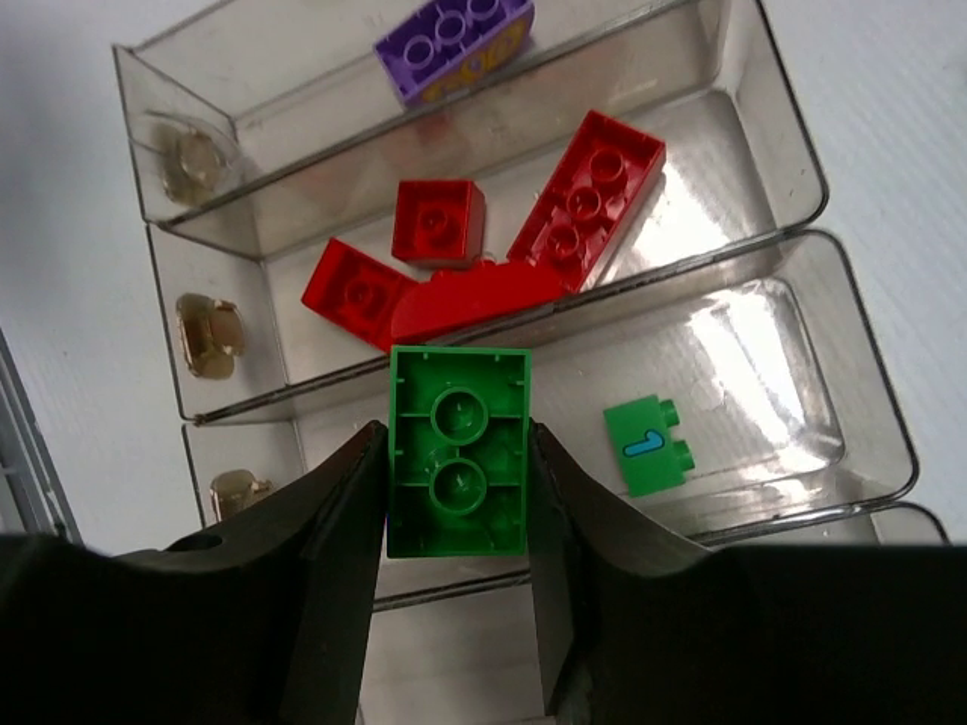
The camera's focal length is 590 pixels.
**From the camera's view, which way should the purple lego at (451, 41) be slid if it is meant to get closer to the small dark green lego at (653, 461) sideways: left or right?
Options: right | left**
right

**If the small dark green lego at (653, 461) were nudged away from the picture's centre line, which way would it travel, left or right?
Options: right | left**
right

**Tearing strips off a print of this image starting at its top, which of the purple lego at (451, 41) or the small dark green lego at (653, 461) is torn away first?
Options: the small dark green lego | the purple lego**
the purple lego

